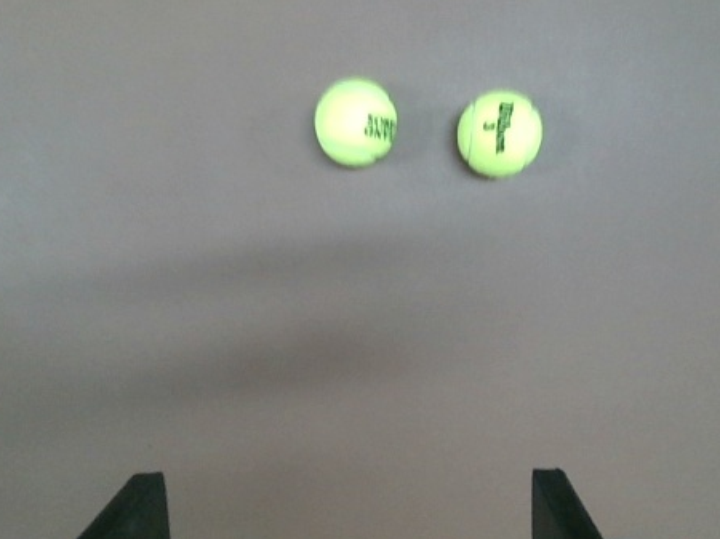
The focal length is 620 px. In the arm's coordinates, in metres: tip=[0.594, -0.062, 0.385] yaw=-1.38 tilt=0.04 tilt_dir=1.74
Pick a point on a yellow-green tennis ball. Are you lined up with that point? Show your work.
Yellow-green tennis ball: pixel (357, 117)
Going straight down, the gripper lands at: (392, 272)
Gap right in the picture ≈ -0.023 m
Gap up in the picture ≈ 0.132 m
Picture right, in the arm's axes = (cos(yaw), sin(yaw)) = (cos(-1.38), sin(-1.38)) = (0.190, -0.982)
Picture up, in the arm's axes = (-sin(yaw), cos(yaw)) = (0.982, 0.190)
Move = gap right × picture right + gap up × picture up = -0.023 × (0.190, -0.982) + 0.132 × (0.982, 0.190) = (0.125, 0.048) m
New position = tip + move = (0.594, -0.062) + (0.125, 0.048) = (0.719, -0.014) m
Distance to move = √(0.125² + 0.048²) = 0.134 m
Lined up (within 0.02 m)? 0.134 ≥ 0.02, so no
